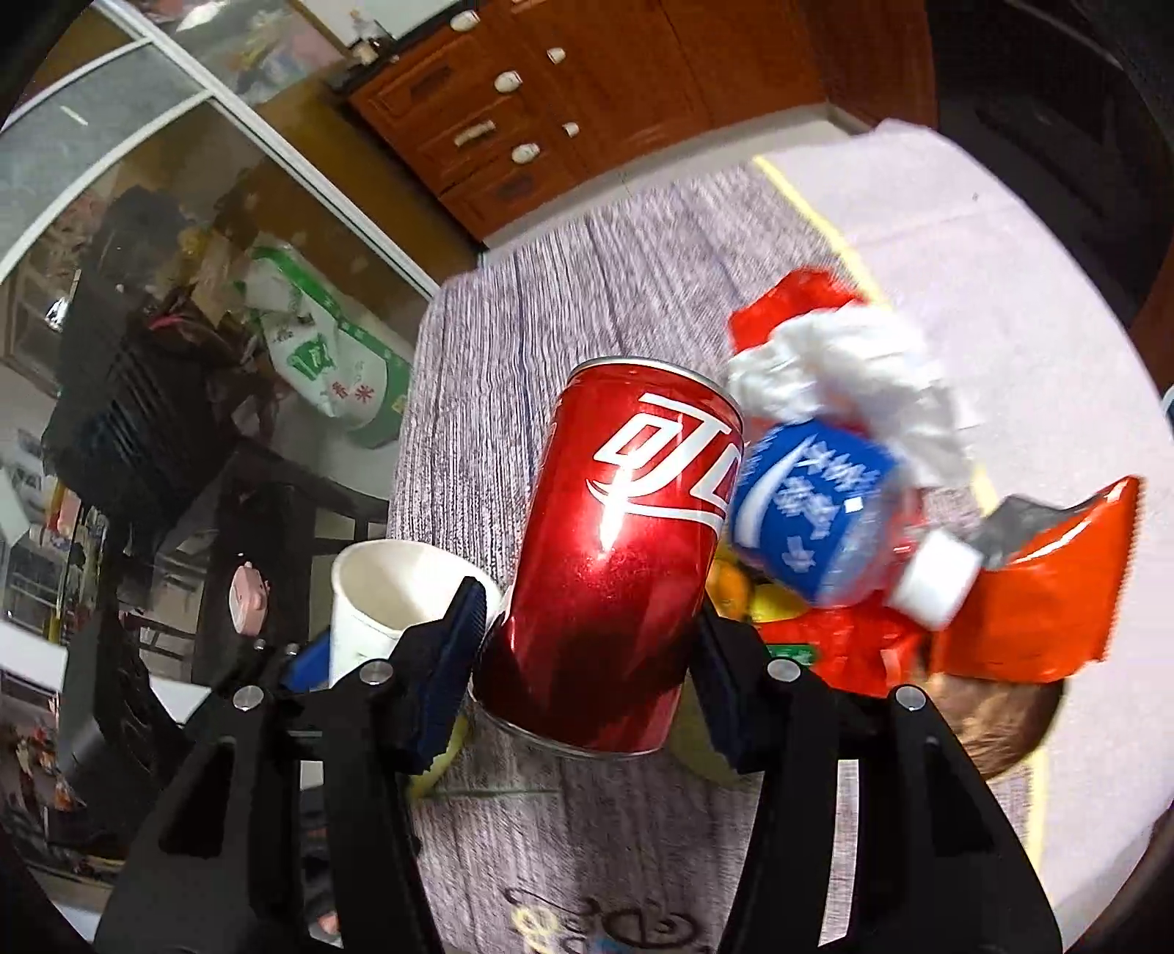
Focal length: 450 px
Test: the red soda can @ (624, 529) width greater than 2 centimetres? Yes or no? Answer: Yes
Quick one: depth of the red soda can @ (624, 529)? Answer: It's 9.6 centimetres away.
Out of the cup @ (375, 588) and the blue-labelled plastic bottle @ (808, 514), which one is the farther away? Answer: The cup lies farther out.
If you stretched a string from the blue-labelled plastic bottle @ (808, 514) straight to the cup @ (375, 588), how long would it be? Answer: About 16.6 centimetres, straight-line.
